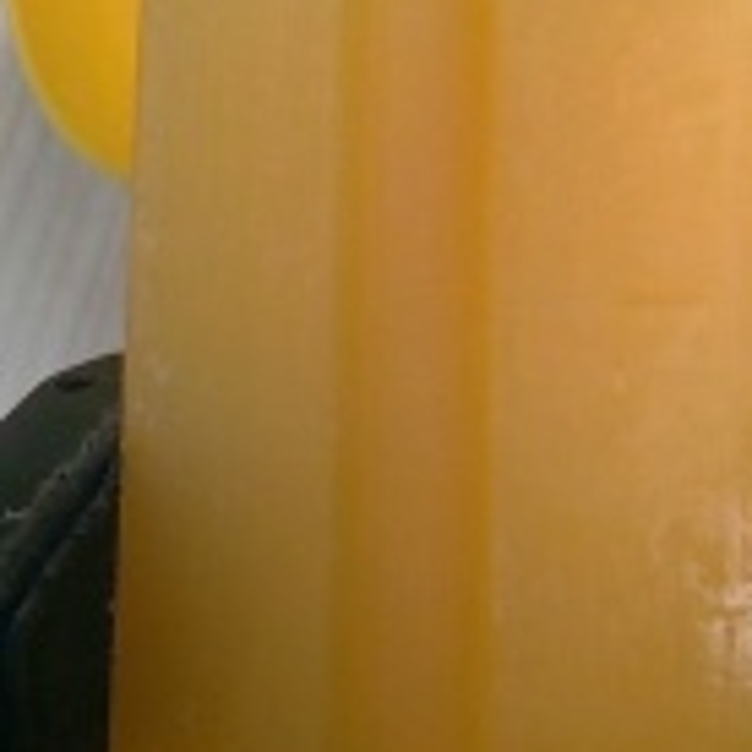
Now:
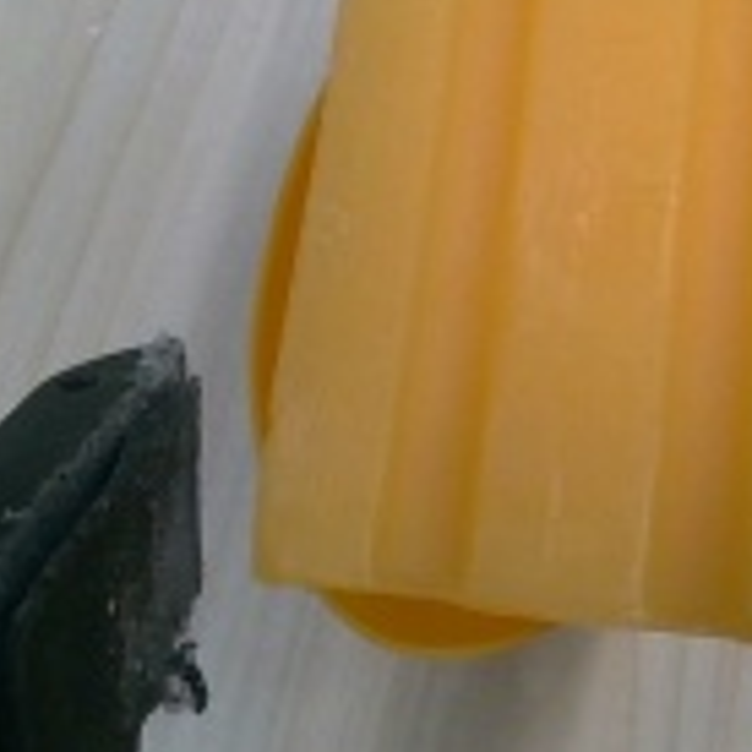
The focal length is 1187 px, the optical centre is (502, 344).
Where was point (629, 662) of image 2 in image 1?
hidden
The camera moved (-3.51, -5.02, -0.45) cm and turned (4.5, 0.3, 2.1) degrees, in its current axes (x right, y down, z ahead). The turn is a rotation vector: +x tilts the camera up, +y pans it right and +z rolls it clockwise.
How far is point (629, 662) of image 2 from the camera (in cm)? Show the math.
In image 1: hidden, so can't triangulate
Depth ≈ 21.2 cm
